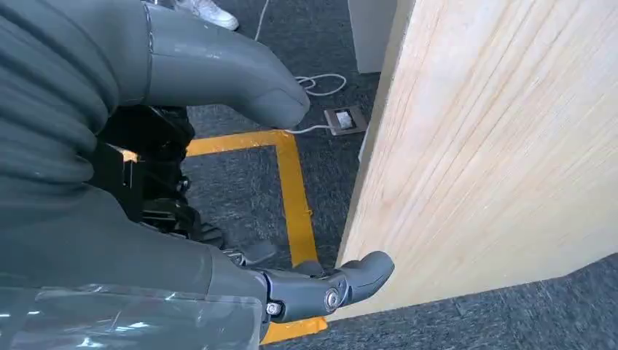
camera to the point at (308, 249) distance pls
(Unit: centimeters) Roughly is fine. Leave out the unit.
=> 75
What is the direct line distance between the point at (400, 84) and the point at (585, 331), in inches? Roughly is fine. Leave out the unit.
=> 33
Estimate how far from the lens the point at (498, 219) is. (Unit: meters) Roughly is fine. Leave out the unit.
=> 0.36
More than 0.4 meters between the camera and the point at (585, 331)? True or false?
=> true
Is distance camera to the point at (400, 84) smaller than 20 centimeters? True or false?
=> true
